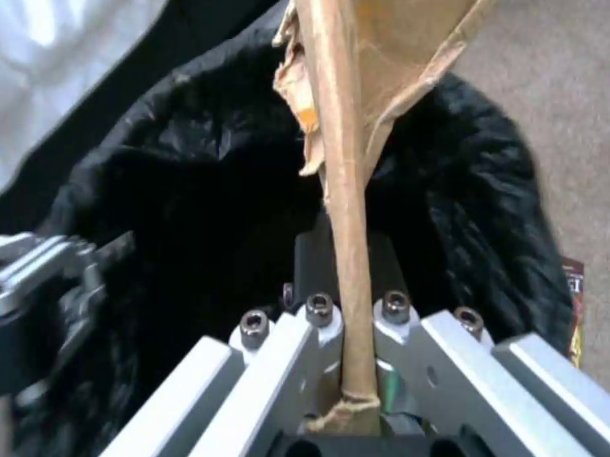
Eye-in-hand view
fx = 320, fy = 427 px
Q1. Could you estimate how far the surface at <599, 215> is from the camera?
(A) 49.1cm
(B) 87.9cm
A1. A

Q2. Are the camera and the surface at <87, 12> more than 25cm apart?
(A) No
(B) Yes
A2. B

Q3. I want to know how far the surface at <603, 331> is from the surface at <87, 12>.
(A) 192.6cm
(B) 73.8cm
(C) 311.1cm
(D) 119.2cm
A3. B

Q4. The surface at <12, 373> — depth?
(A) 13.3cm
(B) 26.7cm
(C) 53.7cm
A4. A

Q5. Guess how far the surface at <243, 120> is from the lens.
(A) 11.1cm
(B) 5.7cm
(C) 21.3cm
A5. C

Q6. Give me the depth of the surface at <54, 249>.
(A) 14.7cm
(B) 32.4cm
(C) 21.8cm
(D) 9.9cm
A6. A

